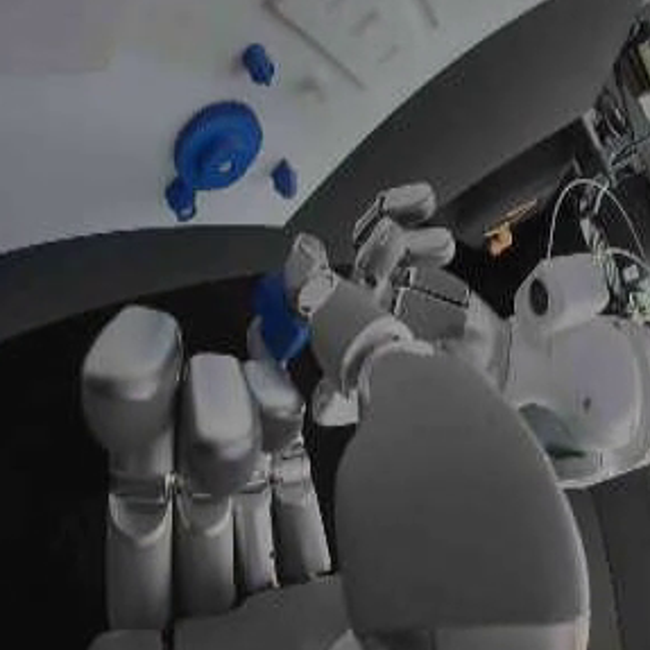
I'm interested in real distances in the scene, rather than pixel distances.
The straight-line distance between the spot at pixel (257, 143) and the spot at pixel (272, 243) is 20.9 centimeters.
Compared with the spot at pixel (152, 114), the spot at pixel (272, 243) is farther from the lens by 25.9 centimeters.
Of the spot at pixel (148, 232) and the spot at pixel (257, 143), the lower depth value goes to the spot at pixel (257, 143).
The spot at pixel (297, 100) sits 20.6 centimeters from the camera.
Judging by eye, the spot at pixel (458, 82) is 26.7 centimeters from the camera.
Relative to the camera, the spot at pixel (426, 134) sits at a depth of 34.3 centimeters.
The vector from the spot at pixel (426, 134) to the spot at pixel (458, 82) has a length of 7.8 centimeters.
